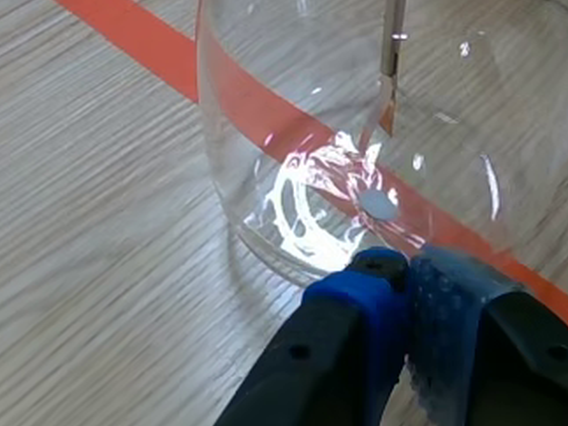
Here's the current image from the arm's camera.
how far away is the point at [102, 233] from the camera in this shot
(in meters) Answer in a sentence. The point at [102, 233] has a depth from the camera of 0.209 m.
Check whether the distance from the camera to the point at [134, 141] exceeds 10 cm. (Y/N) Y
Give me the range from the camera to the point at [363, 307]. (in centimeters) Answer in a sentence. In camera coordinates, the point at [363, 307] has a depth of 10.6 cm.
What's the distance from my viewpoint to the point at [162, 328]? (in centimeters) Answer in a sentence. The point at [162, 328] appears at a camera distance of 18.8 cm.
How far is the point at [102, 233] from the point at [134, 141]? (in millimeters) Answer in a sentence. The point at [102, 233] and the point at [134, 141] sit about 35 mm from each other.
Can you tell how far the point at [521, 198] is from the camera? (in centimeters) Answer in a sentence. From the viewpoint of this photo, the point at [521, 198] is 19.7 cm away.
